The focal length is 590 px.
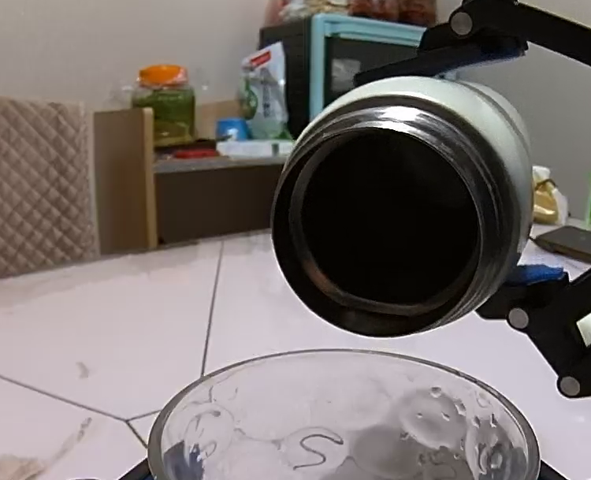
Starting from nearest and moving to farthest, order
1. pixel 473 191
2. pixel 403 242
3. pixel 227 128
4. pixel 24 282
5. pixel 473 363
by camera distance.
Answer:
pixel 473 191 < pixel 403 242 < pixel 473 363 < pixel 24 282 < pixel 227 128

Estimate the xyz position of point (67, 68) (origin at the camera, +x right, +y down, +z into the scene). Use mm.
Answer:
(-528, -405, 1258)

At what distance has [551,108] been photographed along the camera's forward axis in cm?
124.2

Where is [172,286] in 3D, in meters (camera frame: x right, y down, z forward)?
(-0.111, 0.040, 0.523)

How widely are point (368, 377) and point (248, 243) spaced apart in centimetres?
55.4

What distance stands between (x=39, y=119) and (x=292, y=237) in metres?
1.186

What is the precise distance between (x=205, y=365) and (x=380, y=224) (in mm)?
264

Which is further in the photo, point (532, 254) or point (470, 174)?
point (532, 254)

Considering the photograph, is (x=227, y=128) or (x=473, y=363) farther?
(x=227, y=128)

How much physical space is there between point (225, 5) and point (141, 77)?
315 mm

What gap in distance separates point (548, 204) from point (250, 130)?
2.650ft

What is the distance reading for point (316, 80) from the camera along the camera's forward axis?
1289 millimetres

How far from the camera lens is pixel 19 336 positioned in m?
0.407

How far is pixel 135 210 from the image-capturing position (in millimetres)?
1111

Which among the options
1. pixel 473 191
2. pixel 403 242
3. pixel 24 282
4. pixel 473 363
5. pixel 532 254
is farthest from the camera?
pixel 532 254

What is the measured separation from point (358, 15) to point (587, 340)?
4.415 ft

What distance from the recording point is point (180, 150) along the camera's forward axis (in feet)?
3.941

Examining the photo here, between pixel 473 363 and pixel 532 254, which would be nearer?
pixel 473 363

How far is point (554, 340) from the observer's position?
0.494 feet

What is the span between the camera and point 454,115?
10.8cm

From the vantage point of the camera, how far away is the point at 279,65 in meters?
1.296

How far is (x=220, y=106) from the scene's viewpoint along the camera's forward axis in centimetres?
146.6

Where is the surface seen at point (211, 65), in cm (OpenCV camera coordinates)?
(-21.4, -44.2, 143.8)
